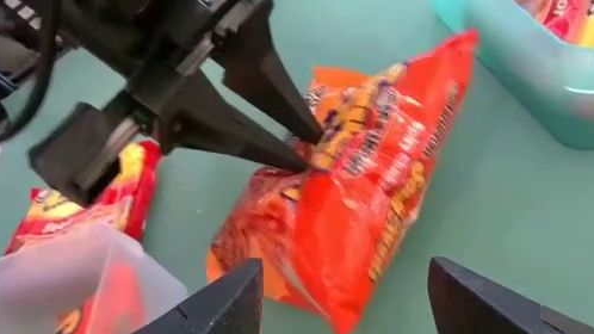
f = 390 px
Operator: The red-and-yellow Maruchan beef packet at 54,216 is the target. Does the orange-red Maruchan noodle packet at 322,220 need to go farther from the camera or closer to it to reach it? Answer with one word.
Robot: farther
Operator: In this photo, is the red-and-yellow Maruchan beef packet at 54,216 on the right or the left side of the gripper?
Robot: left
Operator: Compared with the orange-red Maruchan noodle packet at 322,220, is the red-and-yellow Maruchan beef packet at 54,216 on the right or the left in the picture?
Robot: left
